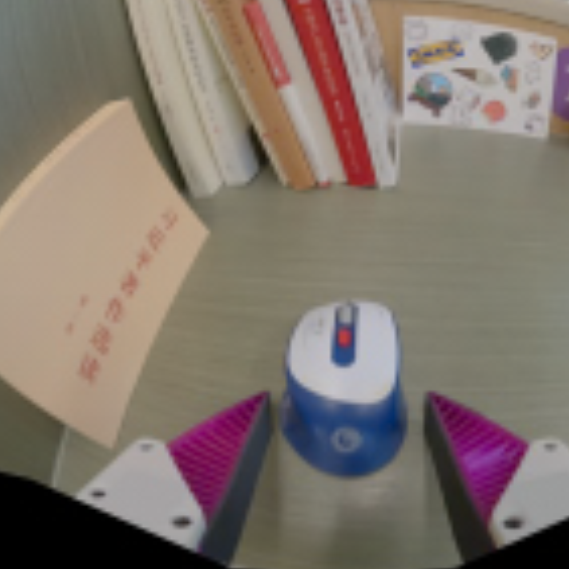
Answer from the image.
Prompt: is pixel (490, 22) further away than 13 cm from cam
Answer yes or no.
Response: Yes

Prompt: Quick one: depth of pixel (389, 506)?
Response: Approximately 12 cm

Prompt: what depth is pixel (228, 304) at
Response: Approximately 20 cm

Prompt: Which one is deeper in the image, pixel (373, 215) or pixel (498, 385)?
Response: Pixel (373, 215)

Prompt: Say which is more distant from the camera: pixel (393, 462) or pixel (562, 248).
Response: Pixel (562, 248)

